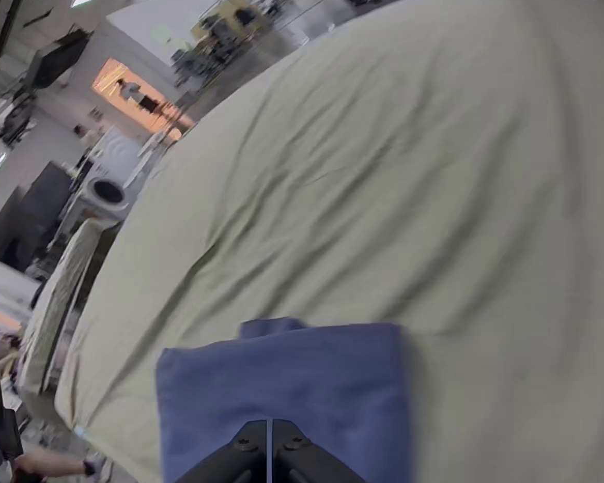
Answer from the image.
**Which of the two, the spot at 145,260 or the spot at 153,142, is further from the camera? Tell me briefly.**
Farther: the spot at 153,142

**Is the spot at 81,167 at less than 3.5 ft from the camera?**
nope

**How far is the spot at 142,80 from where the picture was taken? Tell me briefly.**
Approximately 18.8 ft.

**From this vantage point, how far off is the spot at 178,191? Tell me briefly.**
2.3 ft or so.

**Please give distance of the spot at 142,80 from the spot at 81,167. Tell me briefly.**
Approximately 16.3 ft.

